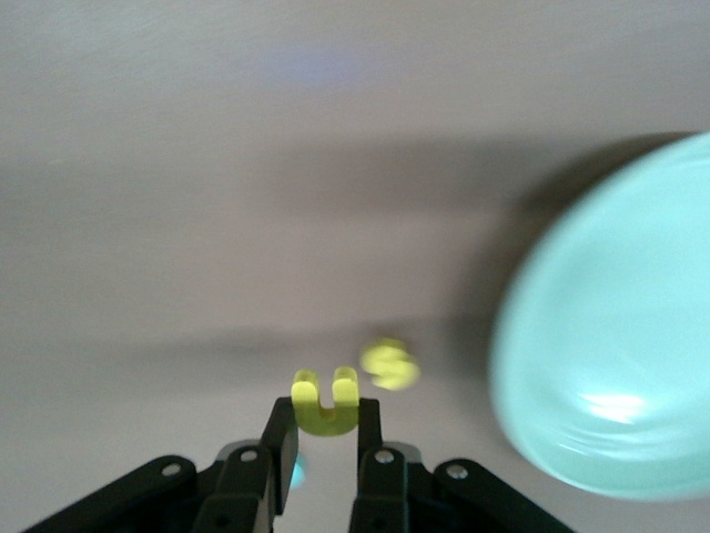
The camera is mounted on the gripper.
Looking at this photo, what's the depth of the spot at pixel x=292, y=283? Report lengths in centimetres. I'd estimate 20.2 centimetres.
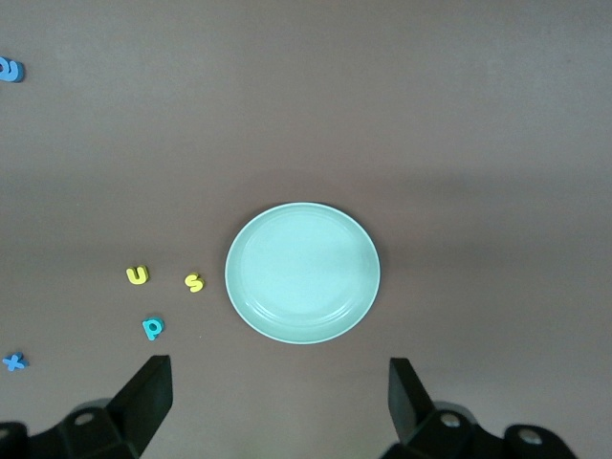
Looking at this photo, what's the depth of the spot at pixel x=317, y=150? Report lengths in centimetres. I'd estimate 44.4 centimetres.
